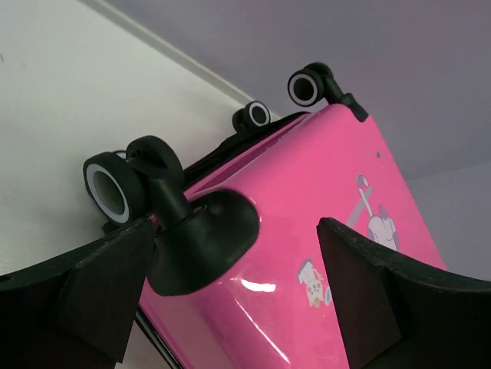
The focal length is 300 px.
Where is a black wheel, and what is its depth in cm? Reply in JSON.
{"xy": [305, 84], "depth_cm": 43.8}
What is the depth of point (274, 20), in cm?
45.0
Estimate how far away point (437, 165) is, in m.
0.82
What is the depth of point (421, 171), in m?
0.86
